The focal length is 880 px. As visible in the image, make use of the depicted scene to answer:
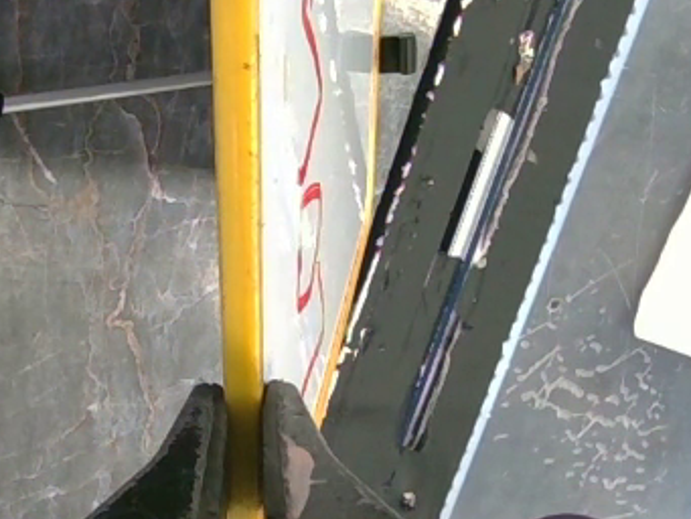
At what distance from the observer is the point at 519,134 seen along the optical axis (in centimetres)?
42.1

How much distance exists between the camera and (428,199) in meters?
0.396

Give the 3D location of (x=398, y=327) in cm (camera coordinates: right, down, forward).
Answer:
(2.3, 3.2, 41.0)

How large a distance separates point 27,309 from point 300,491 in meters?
0.212

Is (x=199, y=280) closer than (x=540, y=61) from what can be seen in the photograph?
Yes

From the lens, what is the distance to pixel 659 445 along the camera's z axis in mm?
642

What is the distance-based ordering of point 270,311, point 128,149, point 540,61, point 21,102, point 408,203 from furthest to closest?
point 540,61 > point 408,203 > point 128,149 > point 21,102 > point 270,311

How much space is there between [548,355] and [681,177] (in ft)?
0.440

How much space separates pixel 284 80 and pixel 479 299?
12.54 inches

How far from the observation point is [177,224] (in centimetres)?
31.0

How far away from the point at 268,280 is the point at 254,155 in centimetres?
2.1

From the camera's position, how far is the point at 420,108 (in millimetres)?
375

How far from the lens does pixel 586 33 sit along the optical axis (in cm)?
42.9

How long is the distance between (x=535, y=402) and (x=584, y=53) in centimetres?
19.4

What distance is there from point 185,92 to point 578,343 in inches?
12.16

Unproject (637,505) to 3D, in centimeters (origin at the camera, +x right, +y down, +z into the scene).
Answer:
(21.1, 18.0, 65.4)

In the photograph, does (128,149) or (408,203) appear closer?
(128,149)

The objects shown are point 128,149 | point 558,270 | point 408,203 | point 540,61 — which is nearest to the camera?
point 128,149

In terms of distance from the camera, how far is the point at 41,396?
295 millimetres

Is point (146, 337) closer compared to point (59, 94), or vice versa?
point (59, 94)

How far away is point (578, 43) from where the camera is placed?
42.8cm

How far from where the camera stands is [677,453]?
26.35 inches

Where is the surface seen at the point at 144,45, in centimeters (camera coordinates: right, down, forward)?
(-6.5, -6.9, 28.0)
